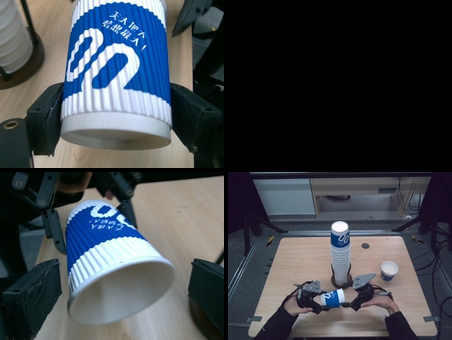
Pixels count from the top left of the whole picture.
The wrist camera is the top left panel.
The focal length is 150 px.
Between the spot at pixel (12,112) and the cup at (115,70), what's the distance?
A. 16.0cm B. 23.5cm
A

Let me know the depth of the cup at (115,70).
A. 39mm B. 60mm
B

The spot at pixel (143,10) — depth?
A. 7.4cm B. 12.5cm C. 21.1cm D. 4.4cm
A

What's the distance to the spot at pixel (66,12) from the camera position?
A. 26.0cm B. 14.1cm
A

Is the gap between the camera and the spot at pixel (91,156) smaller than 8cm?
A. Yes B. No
B

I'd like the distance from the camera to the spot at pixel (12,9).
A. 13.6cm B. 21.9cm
A

